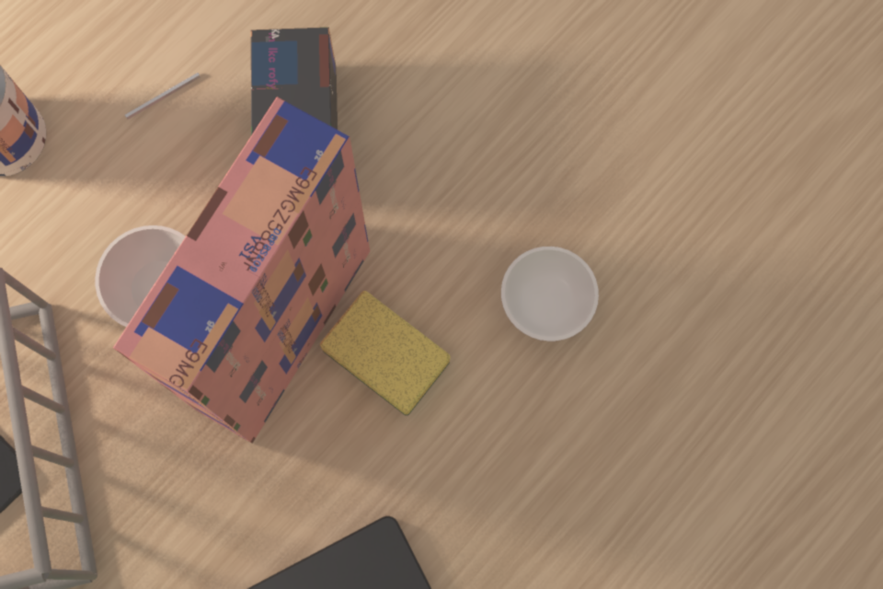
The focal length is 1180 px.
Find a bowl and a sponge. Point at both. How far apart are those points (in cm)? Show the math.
Bowl: pixel (549, 294), depth ≈ 99.6 cm
Sponge: pixel (385, 352), depth ≈ 96.2 cm
Difference across the image ≈ 14.5 cm
Depth difference = 99.6 - 96.2 = 3.4 cm
Straight-line distance = √(difference across the image² + depth difference²) = √(14.5² + 3.4²) = 14.9 cm
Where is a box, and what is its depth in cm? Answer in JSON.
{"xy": [256, 273], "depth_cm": 72.8}
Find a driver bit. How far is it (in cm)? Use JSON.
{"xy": [162, 96], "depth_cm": 103.5}
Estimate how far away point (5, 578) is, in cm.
81.6
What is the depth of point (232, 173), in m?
0.743
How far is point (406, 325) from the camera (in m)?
0.967
